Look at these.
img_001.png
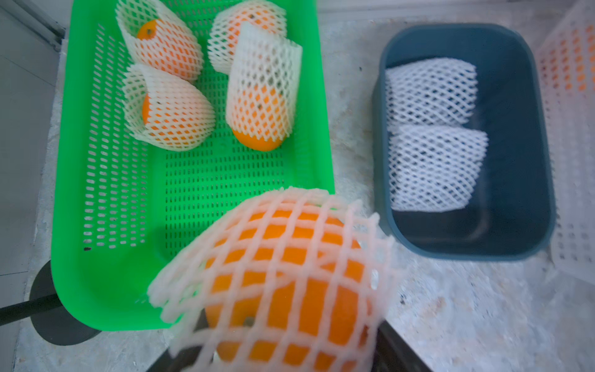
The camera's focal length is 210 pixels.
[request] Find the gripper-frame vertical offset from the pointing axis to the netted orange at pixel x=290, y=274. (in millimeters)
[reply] Up 32 millimetres.
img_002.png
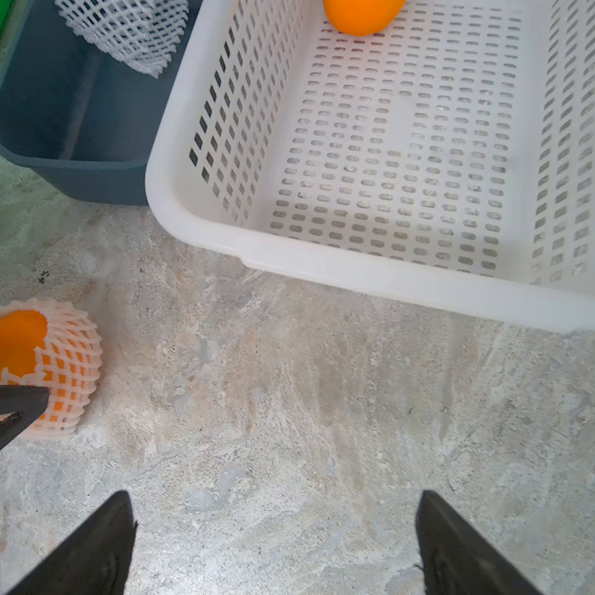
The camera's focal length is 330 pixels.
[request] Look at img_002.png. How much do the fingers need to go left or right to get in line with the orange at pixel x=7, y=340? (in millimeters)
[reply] Left 176 millimetres.
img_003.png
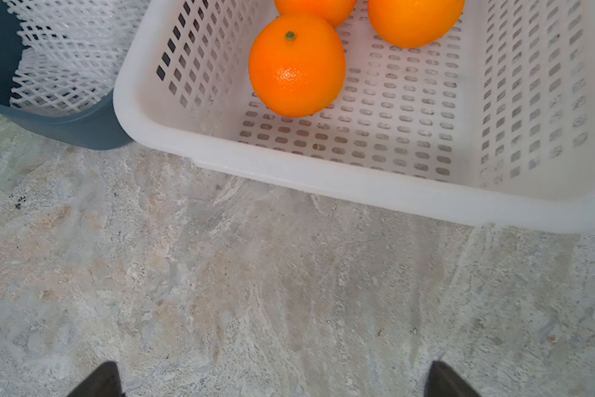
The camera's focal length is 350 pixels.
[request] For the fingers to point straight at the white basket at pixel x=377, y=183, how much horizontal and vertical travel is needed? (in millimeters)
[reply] Right 52 millimetres and up 11 millimetres.
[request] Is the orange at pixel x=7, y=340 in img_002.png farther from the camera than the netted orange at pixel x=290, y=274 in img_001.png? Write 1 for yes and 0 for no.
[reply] 1
